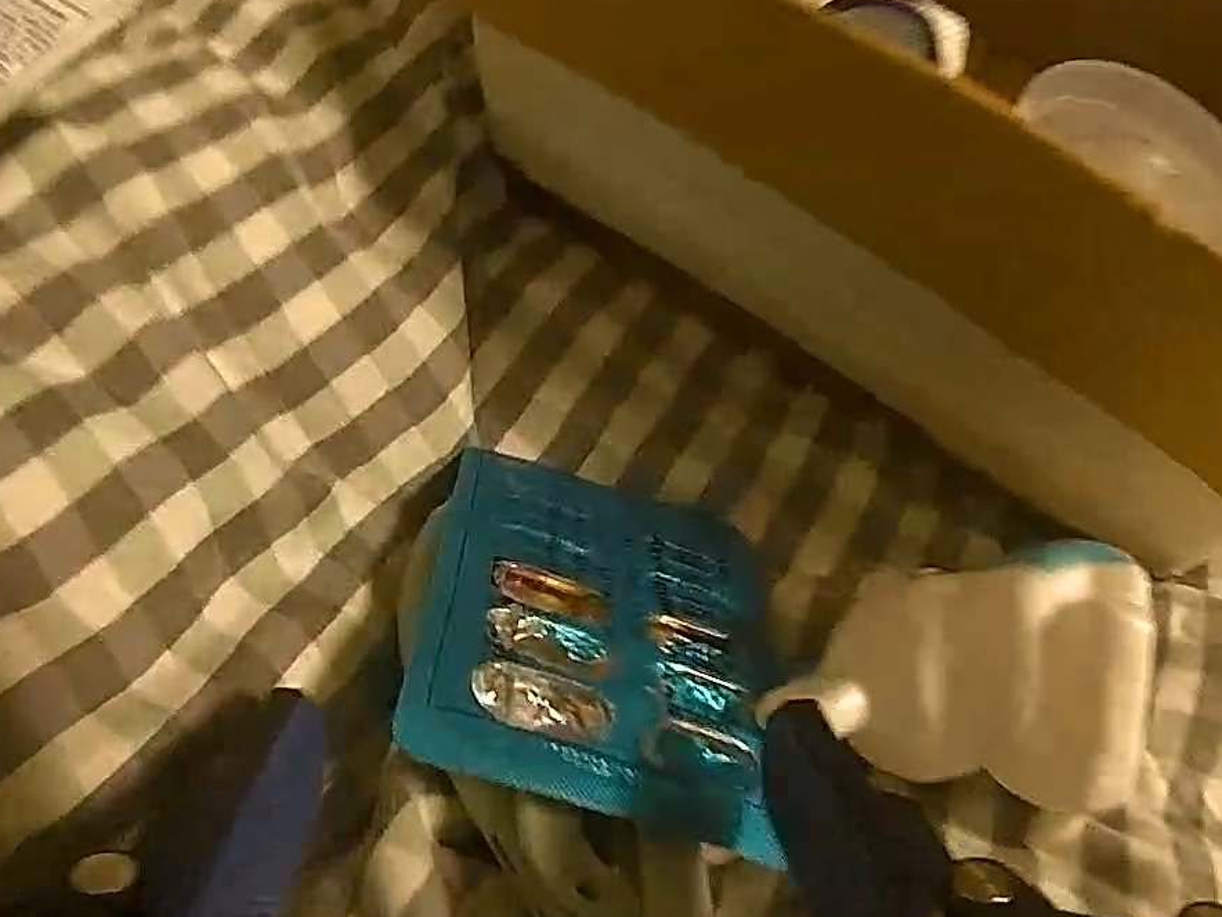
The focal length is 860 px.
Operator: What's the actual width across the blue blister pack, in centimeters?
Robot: 6.0 cm
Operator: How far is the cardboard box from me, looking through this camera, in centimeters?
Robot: 12.5 cm
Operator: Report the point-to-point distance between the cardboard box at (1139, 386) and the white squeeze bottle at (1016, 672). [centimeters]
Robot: 5.9 cm
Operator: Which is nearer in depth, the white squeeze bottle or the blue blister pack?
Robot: the white squeeze bottle
